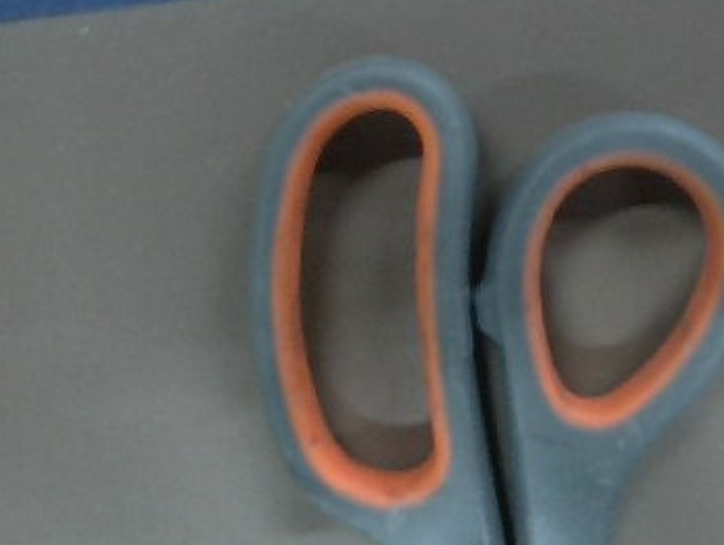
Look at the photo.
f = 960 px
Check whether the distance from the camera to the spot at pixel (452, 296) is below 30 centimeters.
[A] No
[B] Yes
[B]
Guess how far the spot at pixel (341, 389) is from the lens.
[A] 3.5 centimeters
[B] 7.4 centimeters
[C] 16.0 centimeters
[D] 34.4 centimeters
[C]
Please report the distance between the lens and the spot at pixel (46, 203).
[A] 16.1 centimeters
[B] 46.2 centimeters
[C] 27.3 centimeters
[A]
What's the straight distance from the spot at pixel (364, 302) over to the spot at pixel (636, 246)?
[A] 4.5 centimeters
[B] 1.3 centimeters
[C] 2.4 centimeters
[A]
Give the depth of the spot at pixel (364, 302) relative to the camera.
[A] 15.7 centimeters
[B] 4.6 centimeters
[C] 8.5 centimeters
[A]
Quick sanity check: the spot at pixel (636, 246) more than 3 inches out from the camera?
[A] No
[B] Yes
[B]
